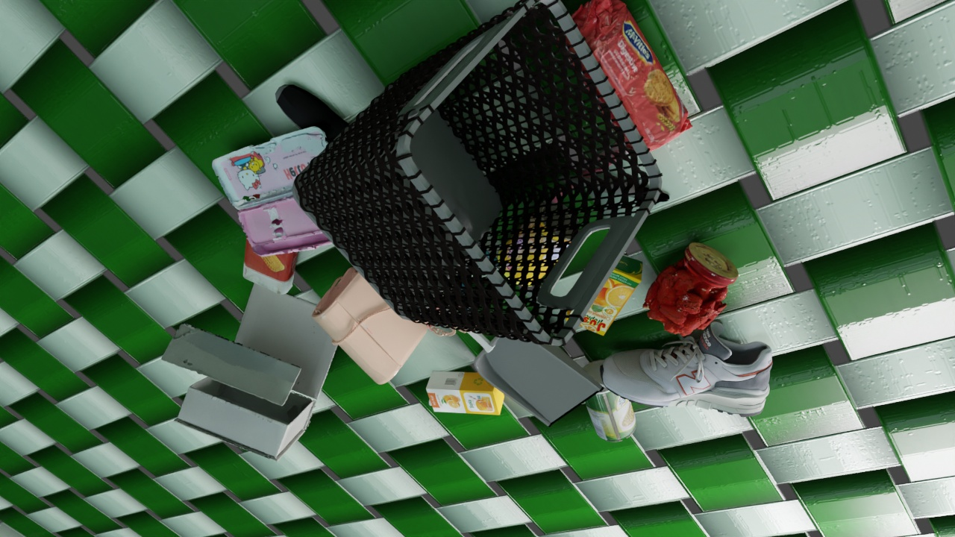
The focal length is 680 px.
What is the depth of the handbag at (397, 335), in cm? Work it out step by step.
Edge pixels: (336, 279), (468, 365)
Physical size across the view ≈ 22.5 cm
Size in pixels = √((468 − 336)² + (365 − 279)²) = 158 px
Depth = focal length × physical size ÷ size in pixels = 680 × 22.5 ÷ 158 = 96.8 cm
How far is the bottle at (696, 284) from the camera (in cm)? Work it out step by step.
Edge pixels: (729, 259), (664, 328)
Physical size across the view ≈ 12.0 cm
Size in pixels = √((729 − 664)² + (328 − 259)²) = 95 px
Depth = focal length × physical size ÷ size in pixels = 680 × 12.0 ÷ 95 = 85.9 cm
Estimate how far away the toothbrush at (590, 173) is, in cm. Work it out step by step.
Edge pixels: (556, 193), (622, 193)
Physical size across the view ≈ 8.1 cm
Size in pixels = 622 − 556 = 66 px
Depth = focal length × physical size ÷ size in pixels = 680 × 8.1 ÷ 66 = 83.5 cm
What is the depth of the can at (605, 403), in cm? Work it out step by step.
Edge pixels: (591, 361), (621, 441)
Physical size across the view ≈ 13.0 cm
Size in pixels = √((621 − 591)² + (441 − 361)²) = 85 px
Depth = focal length × physical size ÷ size in pixels = 680 × 13.0 ÷ 85 = 104.0 cm
